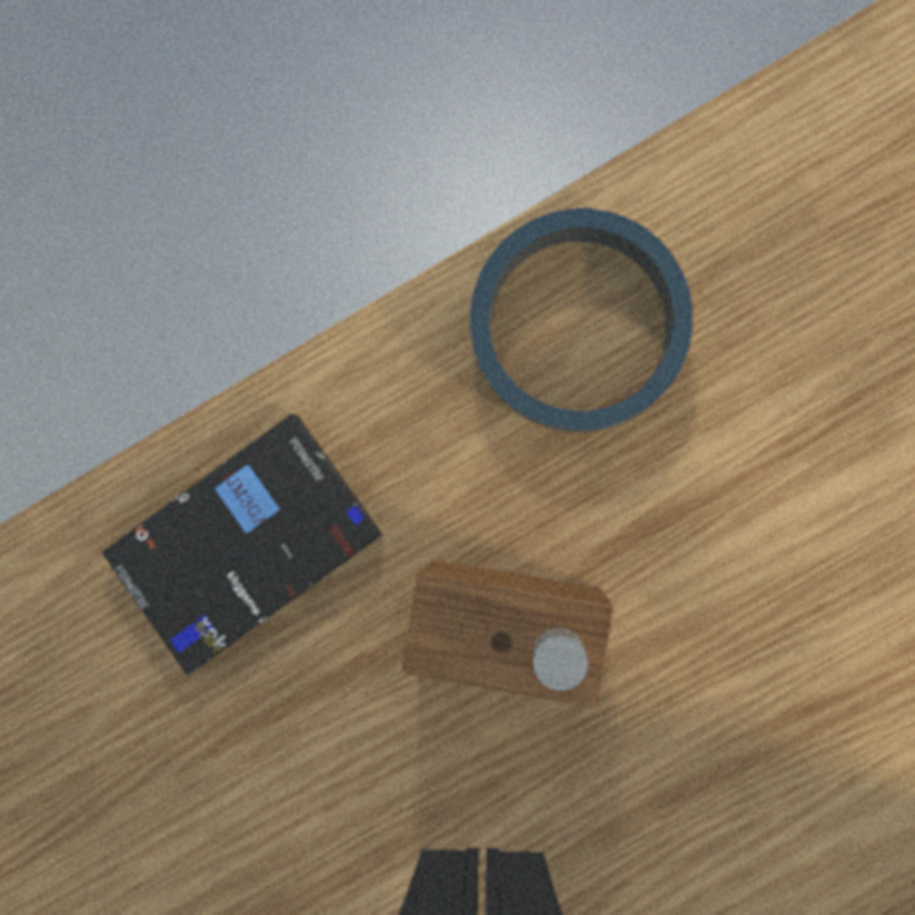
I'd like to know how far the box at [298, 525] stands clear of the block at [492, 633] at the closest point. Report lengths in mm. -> 24 mm.
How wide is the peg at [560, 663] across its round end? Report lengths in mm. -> 19 mm.
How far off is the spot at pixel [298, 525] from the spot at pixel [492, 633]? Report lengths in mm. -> 104 mm.
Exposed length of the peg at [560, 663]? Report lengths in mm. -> 19 mm.
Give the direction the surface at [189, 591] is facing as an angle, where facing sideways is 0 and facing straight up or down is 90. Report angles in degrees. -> 90 degrees.
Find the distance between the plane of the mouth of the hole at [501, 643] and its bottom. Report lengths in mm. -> 4 mm.
